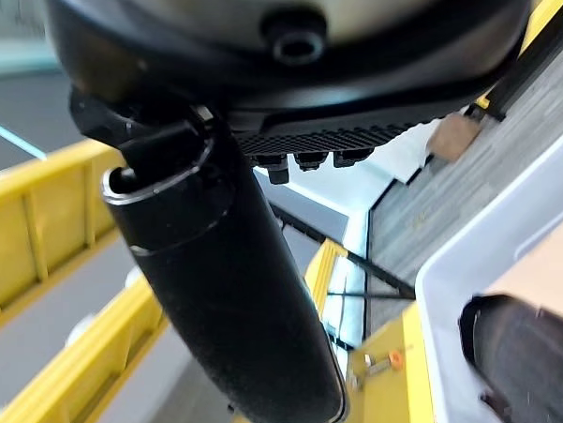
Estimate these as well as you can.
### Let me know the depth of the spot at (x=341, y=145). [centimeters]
around 7.9 centimeters

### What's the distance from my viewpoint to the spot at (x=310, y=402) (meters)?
around 0.068 meters

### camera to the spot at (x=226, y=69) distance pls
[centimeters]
around 4.8 centimeters

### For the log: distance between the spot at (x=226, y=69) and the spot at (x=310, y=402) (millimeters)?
around 75 millimeters

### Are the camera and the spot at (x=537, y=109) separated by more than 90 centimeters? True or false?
true

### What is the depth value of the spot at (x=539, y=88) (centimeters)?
around 137.7 centimeters

